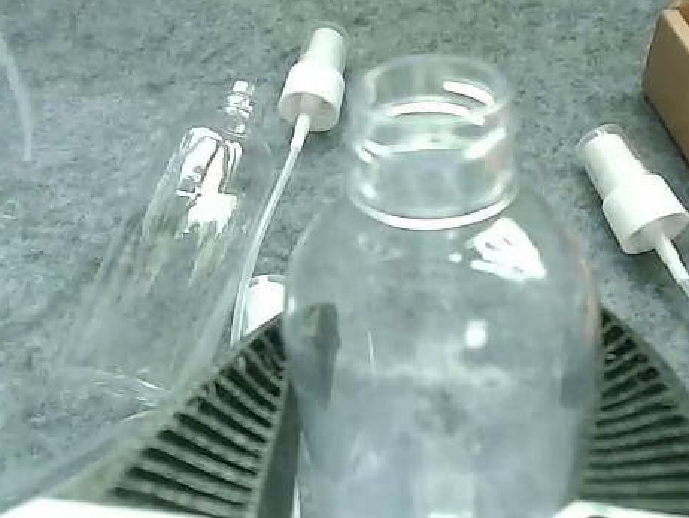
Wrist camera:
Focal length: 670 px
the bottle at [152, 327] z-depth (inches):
9.0
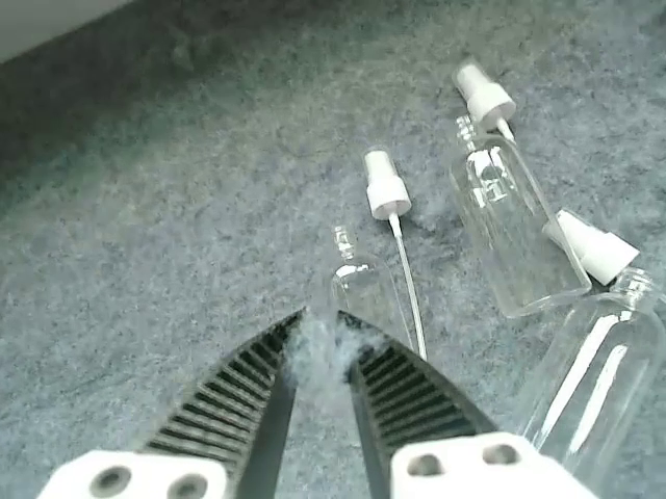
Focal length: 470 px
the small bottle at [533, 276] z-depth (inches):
9.9
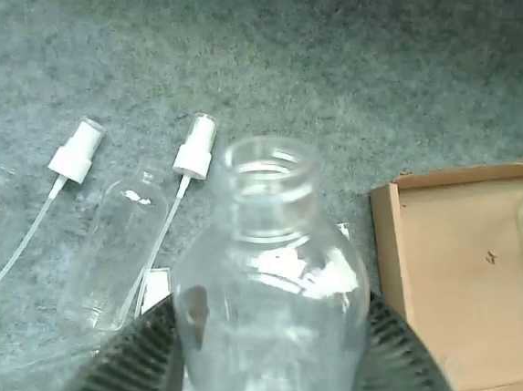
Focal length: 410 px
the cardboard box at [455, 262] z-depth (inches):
11.5
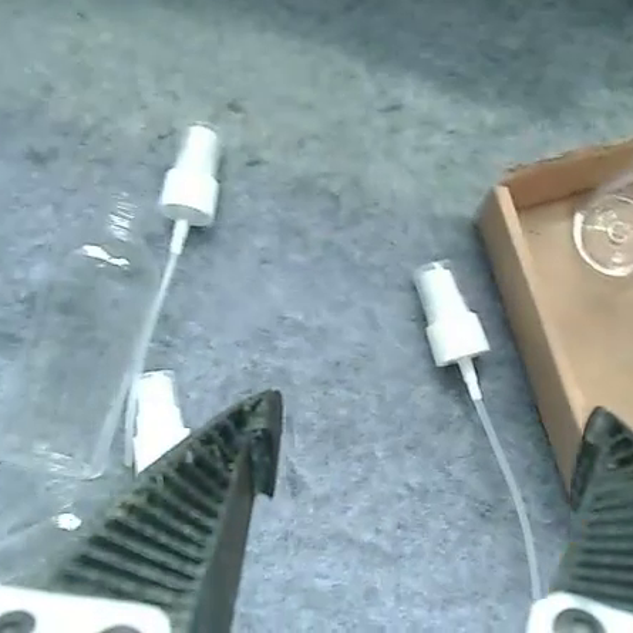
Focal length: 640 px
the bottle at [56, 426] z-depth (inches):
10.5
